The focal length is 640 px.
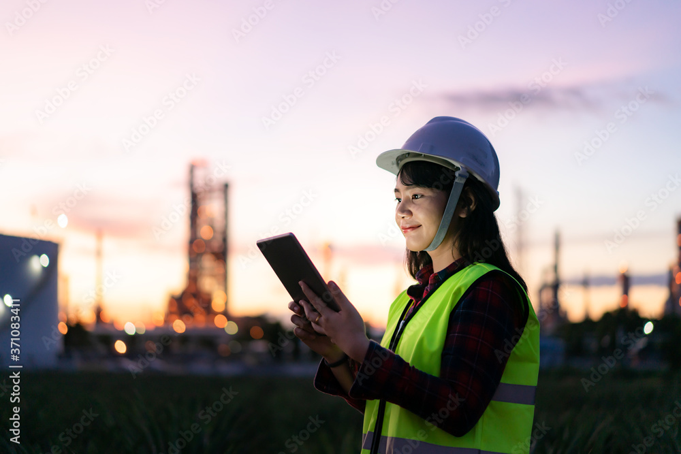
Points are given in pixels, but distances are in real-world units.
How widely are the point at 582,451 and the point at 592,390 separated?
6.28m

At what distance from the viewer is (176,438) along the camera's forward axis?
4.28 metres

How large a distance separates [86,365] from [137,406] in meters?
28.4

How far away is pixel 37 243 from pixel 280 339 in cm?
1723

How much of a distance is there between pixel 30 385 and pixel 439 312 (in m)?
8.63

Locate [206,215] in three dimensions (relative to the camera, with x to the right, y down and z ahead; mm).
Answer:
(-14135, -1217, 67625)

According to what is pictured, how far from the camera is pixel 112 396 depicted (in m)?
8.48

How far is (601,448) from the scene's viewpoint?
3811 mm

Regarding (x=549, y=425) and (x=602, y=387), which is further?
(x=602, y=387)

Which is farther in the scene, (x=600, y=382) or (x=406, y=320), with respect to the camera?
(x=600, y=382)

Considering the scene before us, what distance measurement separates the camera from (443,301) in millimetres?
1871

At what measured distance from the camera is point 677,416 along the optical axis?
445cm

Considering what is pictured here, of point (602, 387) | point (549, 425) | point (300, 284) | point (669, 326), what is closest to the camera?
point (300, 284)

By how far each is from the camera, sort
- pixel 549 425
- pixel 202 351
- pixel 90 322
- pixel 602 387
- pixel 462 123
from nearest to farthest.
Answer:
pixel 462 123 → pixel 549 425 → pixel 602 387 → pixel 202 351 → pixel 90 322

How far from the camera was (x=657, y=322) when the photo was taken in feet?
59.6

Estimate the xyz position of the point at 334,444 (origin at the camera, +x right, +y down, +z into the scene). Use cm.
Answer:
(-5, 177, 523)

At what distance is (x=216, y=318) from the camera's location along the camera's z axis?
66.1 m

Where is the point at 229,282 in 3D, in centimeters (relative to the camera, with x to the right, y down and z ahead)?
(-1164, 576, 6725)

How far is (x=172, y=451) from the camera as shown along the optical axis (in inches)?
163

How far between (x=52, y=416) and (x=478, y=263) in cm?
500

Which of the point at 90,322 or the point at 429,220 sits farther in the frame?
the point at 90,322

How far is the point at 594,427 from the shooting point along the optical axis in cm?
430

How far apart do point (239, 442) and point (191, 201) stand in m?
63.7
